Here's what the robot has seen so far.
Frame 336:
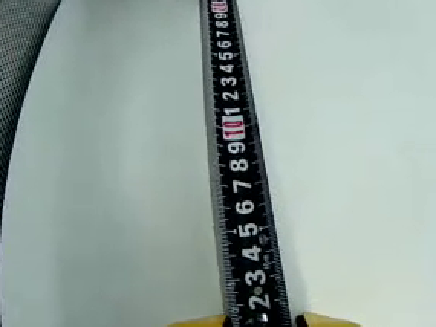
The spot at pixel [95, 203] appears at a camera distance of 0.166 m.
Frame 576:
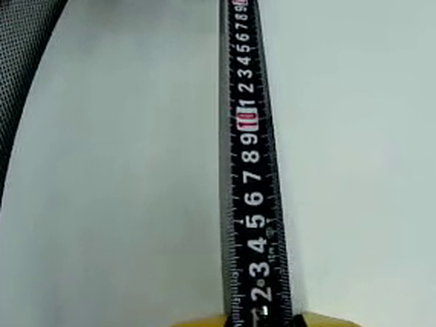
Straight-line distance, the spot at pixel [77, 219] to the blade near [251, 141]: 0.100 m.
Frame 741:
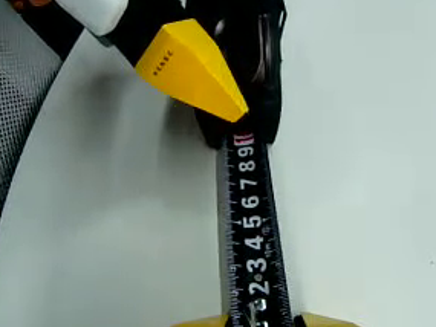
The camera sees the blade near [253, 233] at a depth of 0.134 m.
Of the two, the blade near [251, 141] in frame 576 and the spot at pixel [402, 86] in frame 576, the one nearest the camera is the blade near [251, 141] in frame 576.
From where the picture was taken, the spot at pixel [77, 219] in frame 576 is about 0.160 m away.
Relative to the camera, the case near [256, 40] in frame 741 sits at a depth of 0.140 m.
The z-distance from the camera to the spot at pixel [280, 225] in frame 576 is 0.126 m.
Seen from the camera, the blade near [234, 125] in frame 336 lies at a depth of 0.153 m.
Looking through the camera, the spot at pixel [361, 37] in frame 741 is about 0.231 m away.
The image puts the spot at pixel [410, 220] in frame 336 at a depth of 0.130 m.
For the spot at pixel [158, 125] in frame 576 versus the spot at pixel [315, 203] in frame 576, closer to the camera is the spot at pixel [315, 203] in frame 576.
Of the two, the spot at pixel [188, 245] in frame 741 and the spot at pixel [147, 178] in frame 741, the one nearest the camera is the spot at pixel [188, 245] in frame 741.
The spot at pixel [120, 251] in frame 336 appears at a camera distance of 0.153 m.
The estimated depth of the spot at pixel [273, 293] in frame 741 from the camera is 0.115 m.
